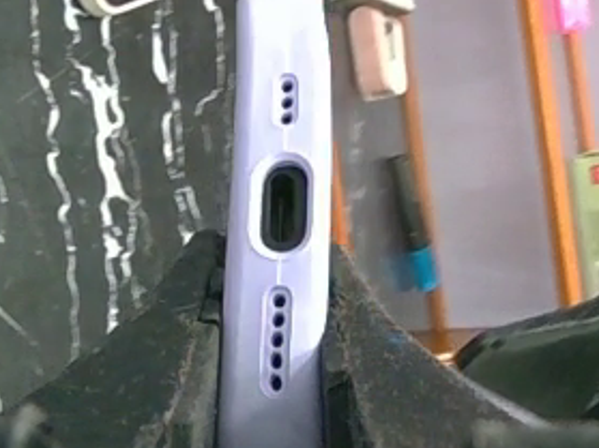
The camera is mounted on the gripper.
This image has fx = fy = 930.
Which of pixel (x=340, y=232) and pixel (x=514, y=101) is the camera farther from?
Pixel (x=514, y=101).
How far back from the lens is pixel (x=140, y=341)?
About 3.9 inches.
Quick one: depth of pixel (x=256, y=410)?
About 3.9 inches.
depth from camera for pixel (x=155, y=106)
About 18.8 inches.
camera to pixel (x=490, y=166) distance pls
About 30.5 inches.
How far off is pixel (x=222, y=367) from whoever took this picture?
About 4.0 inches.
